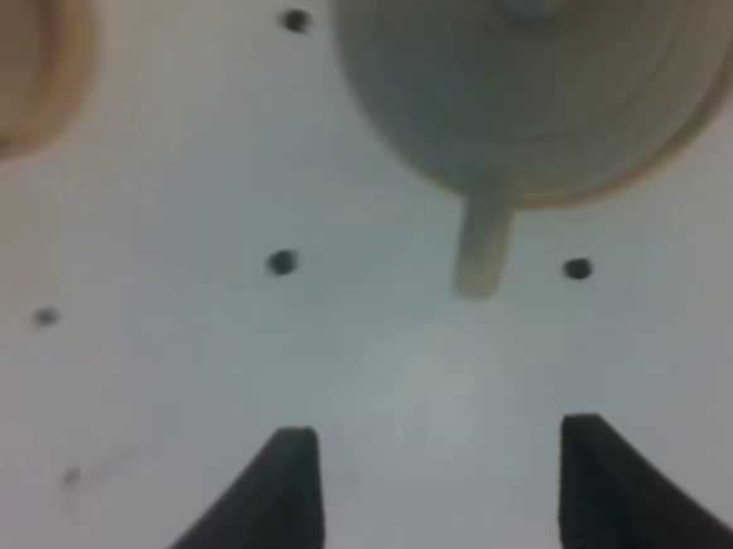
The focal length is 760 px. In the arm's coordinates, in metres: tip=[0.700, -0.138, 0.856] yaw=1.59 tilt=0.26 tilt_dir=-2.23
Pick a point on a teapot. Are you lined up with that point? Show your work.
Teapot: pixel (531, 61)
Going straight down, the gripper lands at: (491, 285)
Error right in the picture ≈ 0.009 m
Error up in the picture ≈ 0.064 m
Picture right, in the arm's axes = (cos(yaw), sin(yaw)) = (cos(1.59), sin(1.59)) = (-0.019, 1.000)
Picture up, in the arm's axes = (-sin(yaw), cos(yaw)) = (-1.000, -0.019)
Move = error right * picture right + error up * picture up = 0.009 * (-0.019, 1.000) + 0.064 * (-1.000, -0.019) = (-0.064, 0.008) m
Goal = tip + move = (0.700, -0.138) + (-0.064, 0.008) = (0.636, -0.130) m
Distance to move = sqrt((-0.064)^2 + 0.008^2) = 0.064 m
Lined up (within 0.02 m)? 0.064 >= 0.02, so no
